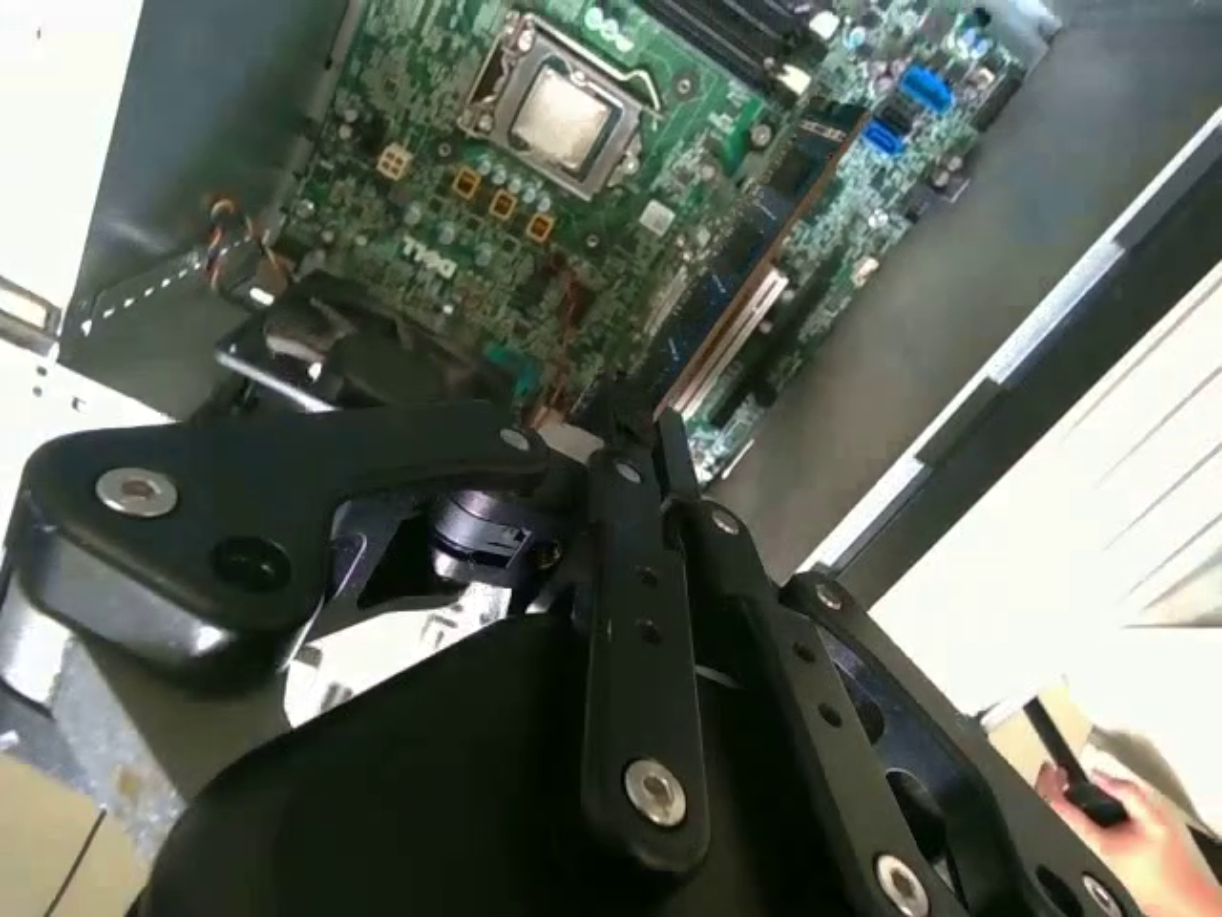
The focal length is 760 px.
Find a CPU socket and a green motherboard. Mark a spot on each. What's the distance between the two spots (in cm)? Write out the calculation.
CPU socket: at (548, 104), depth ~ 31.6 cm
Green motherboard: at (531, 230), depth ~ 34.3 cm
Gap across the image ~ 4.6 cm
Depth gap = 34.3 - 31.6 = 2.7 cm
Straight-line distance = sqrt(gap across the image**2 + depth gap**2) = sqrt(4.6**2 + 2.7**2) = 5.3 cm
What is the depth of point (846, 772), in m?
0.07
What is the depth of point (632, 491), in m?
0.11
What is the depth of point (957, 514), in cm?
23.5
